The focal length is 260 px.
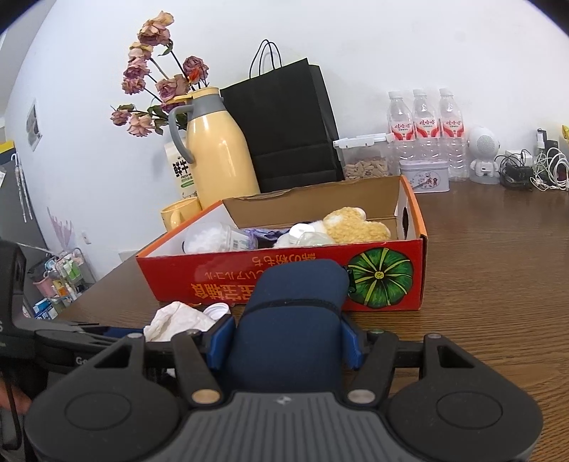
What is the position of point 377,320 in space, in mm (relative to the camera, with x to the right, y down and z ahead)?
(78, 54, 212)

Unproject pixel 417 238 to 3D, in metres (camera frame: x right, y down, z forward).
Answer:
(0.102, -0.014, 0.188)

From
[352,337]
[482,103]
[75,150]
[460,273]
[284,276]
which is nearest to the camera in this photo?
[352,337]

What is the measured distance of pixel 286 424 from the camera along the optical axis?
0.047 metres

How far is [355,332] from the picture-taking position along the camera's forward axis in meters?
0.102

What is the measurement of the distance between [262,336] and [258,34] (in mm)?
774

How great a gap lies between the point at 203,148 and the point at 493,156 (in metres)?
0.652

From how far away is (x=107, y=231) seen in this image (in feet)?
3.972

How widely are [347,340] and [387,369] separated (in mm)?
38

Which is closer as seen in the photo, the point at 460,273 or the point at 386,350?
the point at 386,350

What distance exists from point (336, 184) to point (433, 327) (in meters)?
0.277

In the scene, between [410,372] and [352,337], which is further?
[410,372]

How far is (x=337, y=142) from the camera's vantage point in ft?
1.709

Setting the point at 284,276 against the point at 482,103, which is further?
the point at 482,103

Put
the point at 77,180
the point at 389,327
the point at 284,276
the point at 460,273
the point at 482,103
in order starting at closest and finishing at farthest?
the point at 284,276
the point at 389,327
the point at 460,273
the point at 482,103
the point at 77,180

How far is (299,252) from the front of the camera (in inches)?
8.45

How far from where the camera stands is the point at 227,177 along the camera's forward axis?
20.48 inches

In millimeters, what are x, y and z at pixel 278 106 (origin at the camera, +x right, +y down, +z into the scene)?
(-16, -344, 534)

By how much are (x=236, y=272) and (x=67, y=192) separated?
174.0 centimetres

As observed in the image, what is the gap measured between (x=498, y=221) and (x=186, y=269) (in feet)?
1.438

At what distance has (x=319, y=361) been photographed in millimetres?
103

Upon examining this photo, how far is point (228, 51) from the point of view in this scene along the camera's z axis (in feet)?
1.909

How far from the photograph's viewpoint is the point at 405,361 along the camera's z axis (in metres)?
0.085
